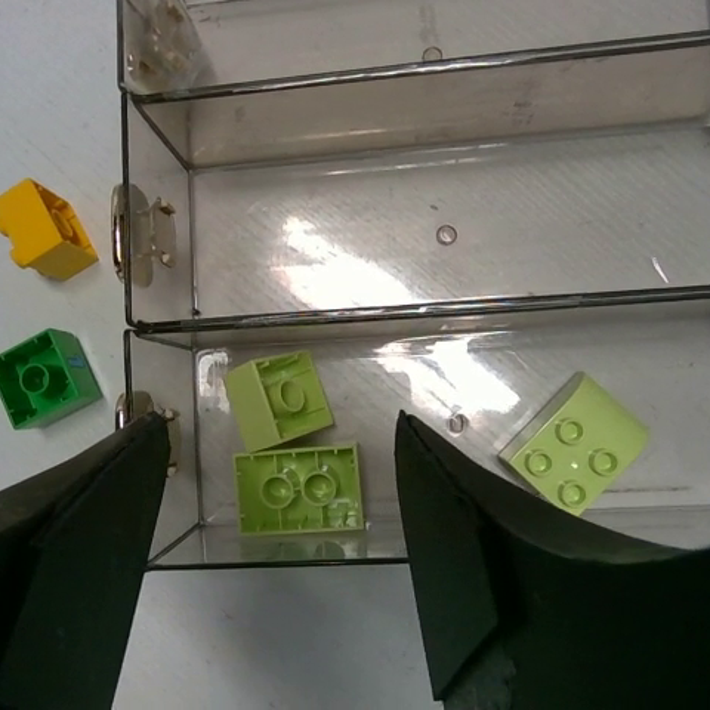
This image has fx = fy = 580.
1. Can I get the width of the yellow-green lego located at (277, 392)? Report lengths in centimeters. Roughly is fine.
4
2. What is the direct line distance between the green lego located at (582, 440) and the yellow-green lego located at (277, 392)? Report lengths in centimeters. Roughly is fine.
11
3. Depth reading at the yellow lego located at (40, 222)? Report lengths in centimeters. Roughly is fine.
23
